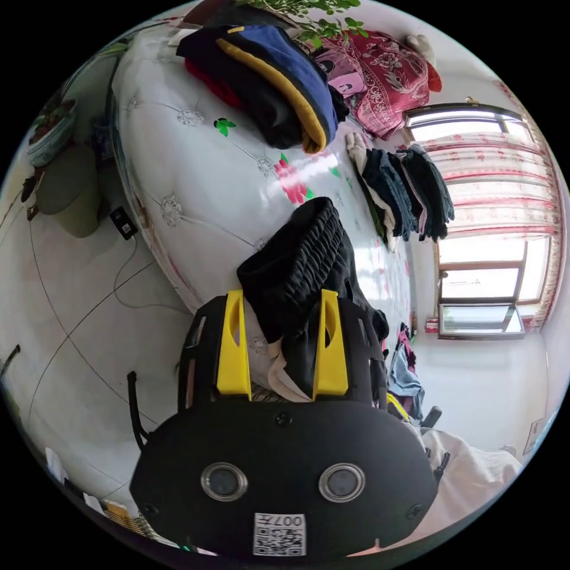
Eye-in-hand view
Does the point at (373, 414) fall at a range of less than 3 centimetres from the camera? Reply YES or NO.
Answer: NO.
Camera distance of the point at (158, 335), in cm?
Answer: 68.2 centimetres from the camera.
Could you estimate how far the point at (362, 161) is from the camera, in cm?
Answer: Its depth is about 46.9 centimetres.
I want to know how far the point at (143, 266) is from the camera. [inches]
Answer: The point at (143, 266) sits about 25.6 inches away.
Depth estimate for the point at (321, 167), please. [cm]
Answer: I'd say 32.0 centimetres.
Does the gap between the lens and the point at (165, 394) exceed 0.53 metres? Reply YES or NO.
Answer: YES.
